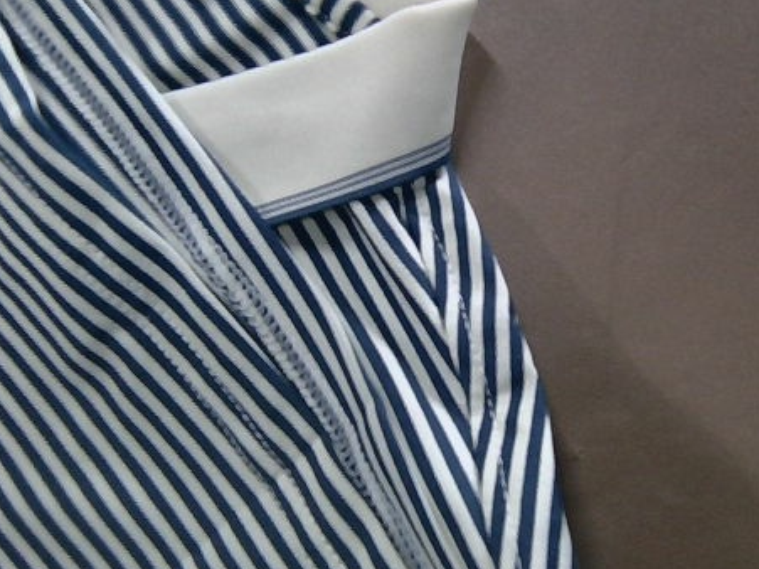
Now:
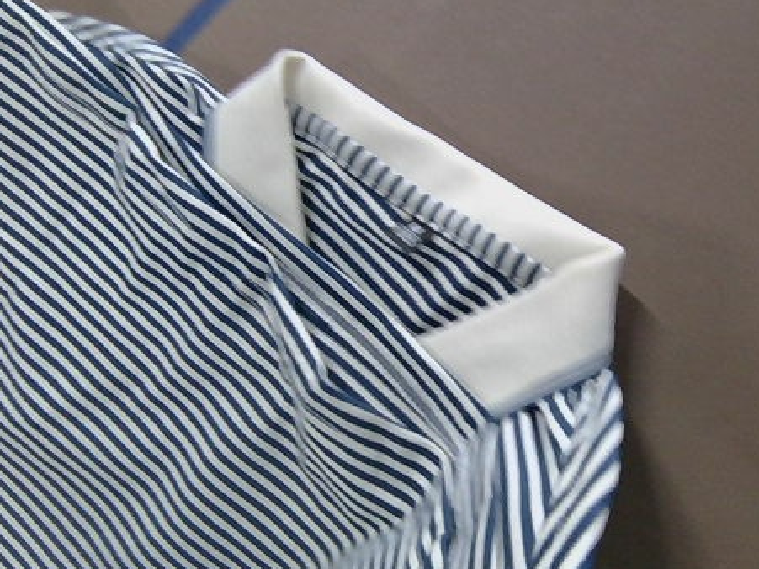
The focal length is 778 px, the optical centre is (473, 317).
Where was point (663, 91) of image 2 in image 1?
out of view
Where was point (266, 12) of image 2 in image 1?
out of view
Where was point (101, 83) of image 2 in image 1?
out of view
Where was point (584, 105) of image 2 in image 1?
out of view
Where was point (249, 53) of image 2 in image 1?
out of view
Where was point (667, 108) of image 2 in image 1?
out of view
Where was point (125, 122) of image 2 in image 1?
out of view
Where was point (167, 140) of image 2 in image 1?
out of view
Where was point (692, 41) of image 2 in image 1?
out of view
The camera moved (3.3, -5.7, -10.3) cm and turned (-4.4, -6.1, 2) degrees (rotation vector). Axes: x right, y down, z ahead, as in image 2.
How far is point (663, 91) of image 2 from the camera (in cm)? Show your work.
Match in image 1: out of view, so can't triangulate
Depth by eye ≈ 28.3 cm
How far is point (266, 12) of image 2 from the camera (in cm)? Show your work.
Match in image 1: out of view, so can't triangulate
Depth by eye ≈ 31.7 cm
